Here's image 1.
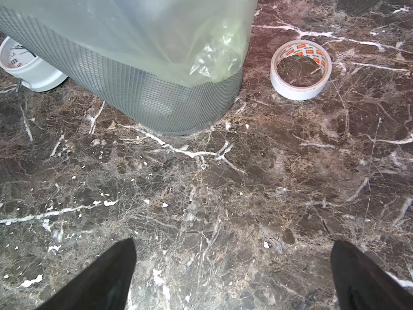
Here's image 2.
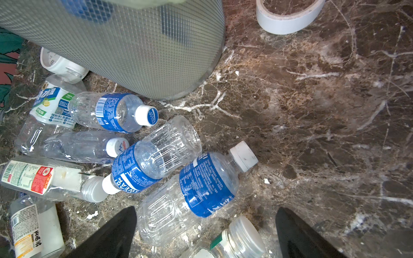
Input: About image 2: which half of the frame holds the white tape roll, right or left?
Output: right
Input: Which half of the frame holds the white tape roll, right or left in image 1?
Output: right
